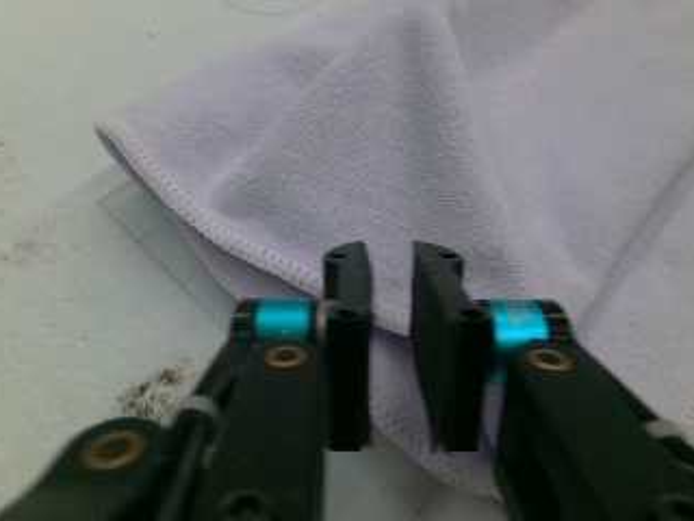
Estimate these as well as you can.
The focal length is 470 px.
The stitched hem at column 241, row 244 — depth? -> 126 mm
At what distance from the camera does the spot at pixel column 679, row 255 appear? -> 163 mm
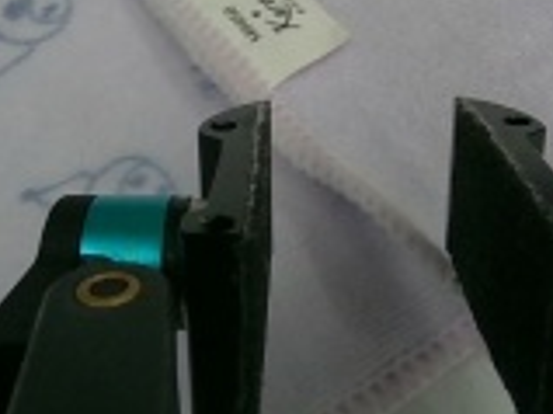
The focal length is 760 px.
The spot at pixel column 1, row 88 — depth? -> 145 mm
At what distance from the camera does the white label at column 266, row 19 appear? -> 144 mm
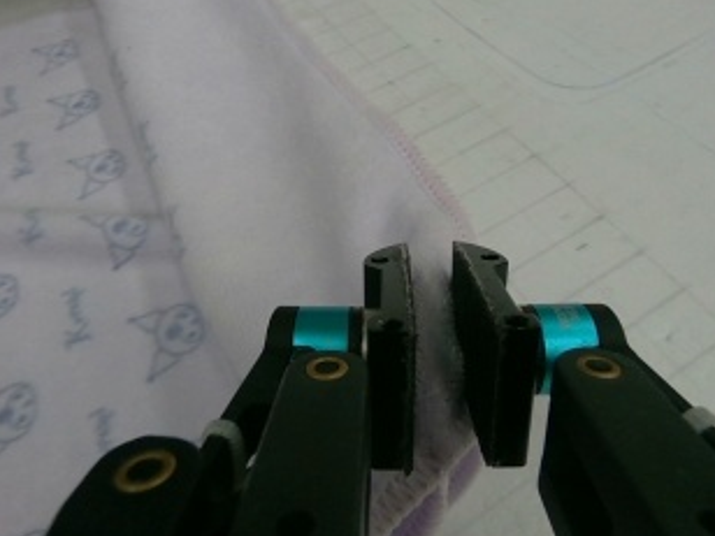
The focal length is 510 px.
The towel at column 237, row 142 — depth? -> 212 mm
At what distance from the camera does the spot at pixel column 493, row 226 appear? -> 192 mm
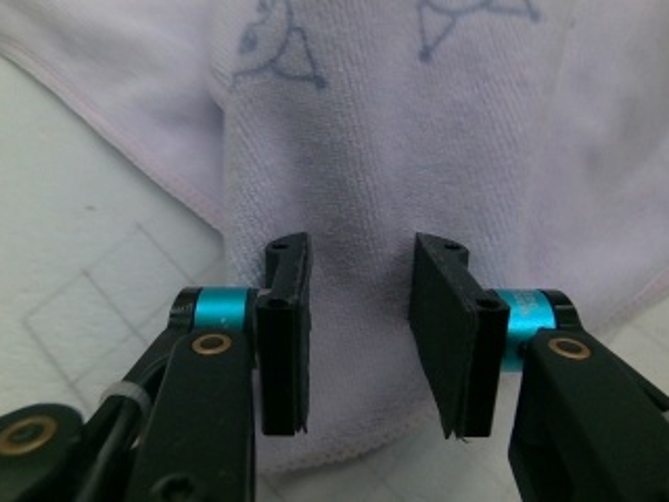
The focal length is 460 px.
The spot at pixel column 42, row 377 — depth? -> 113 mm
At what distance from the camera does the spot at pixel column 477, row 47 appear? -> 107 mm
